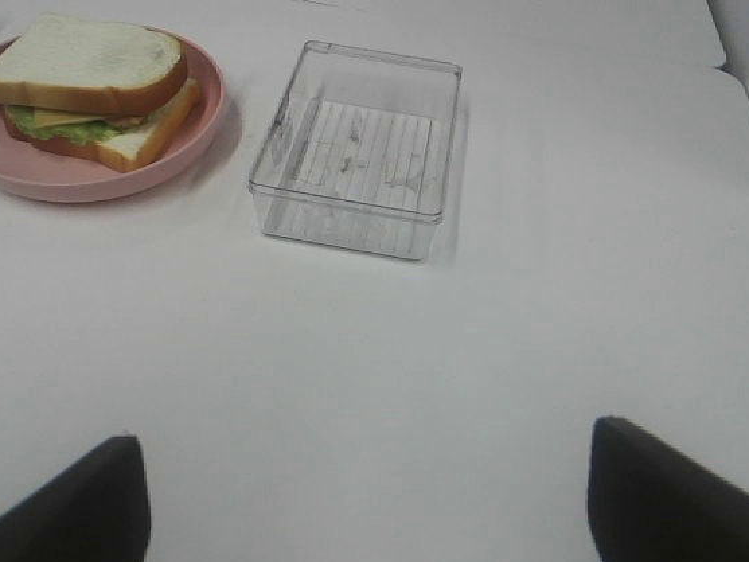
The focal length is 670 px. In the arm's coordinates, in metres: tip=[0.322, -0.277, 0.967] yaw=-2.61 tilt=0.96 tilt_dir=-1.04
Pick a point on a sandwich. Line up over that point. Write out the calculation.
Sandwich: at (104, 93)
Spot straight below the gripper: below the image
Error right in the image ≈ -0.175 m
Error up in the image ≈ 0.350 m
Image right, in the arm's axes = (cos(yaw), sin(yaw)) = (cos(-2.61), sin(-2.61)) = (-0.862, -0.507)
Image up, in the arm's axes = (-sin(yaw), cos(yaw)) = (0.507, -0.862)
Move = error right · image right + error up · image up = -0.175 · (-0.862, -0.507) + 0.350 · (0.507, -0.862) = (0.328, -0.213) m
New position = tip + move = (0.322, -0.277) + (0.328, -0.213) = (0.650, -0.490) m
Distance to move = √(0.328² + (-0.213)²) = 0.391 m
Lined up before moving (within 0.02 m)? 0.391 ≥ 0.02, so no
